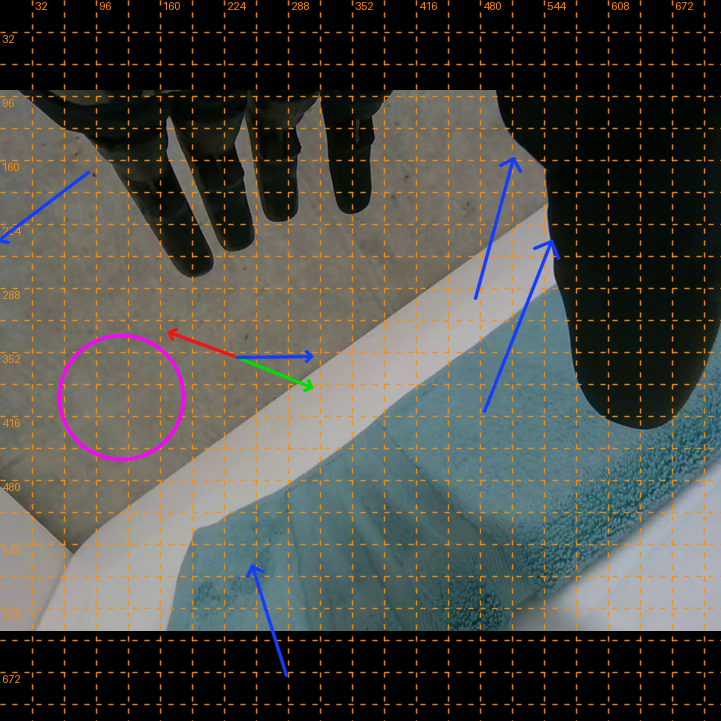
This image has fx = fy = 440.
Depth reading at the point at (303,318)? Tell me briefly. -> Around 26 inches.
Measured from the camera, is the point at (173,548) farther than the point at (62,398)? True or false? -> false
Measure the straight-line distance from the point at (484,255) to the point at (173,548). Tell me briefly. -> roughly 24 inches
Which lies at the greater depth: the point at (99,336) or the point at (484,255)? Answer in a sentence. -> The point at (484,255) is more distant.
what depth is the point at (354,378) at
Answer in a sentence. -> Its depth is about 22 inches.
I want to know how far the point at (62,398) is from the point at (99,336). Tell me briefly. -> approx 4 inches
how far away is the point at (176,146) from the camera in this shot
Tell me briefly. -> 23 inches from the camera.
